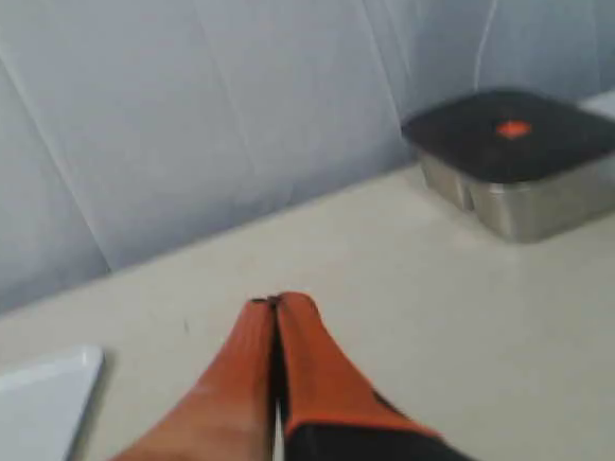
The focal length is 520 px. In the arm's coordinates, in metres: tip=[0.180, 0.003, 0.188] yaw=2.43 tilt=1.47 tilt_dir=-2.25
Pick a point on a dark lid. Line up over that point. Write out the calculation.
Dark lid: at (514, 159)
Spot straight below the gripper: below the picture
Offset right in the picture: about 0.190 m
Offset up in the picture: about 0.363 m
Picture right, in the arm's axes = (cos(yaw), sin(yaw)) = (cos(2.43), sin(2.43)) = (-0.757, 0.653)
Picture up, in the arm's axes = (-sin(yaw), cos(yaw)) = (-0.653, -0.757)
Move = offset right * picture right + offset up * picture up = 0.190 * (-0.757, 0.653) + 0.363 * (-0.653, -0.757) = (-0.381, -0.151) m
Goal = tip + move = (0.180, 0.003) + (-0.381, -0.151) = (-0.201, -0.148) m
Distance to move = sqrt((-0.381)^2 + (-0.151)^2) = 0.410 m
Lined up before the move (within 0.02 m)? 0.410 >= 0.02, so no
